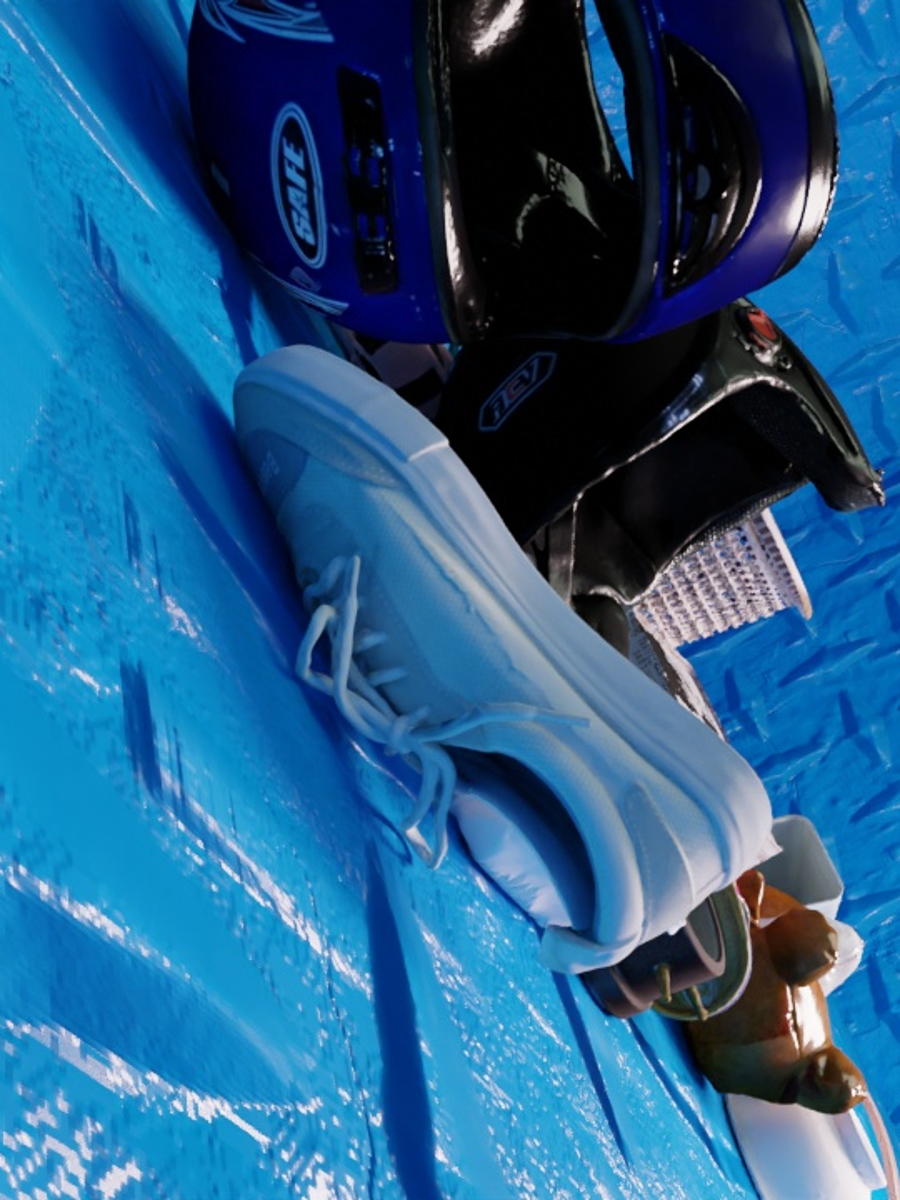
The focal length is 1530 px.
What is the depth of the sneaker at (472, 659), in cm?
50.8
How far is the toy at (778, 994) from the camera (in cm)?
92.8
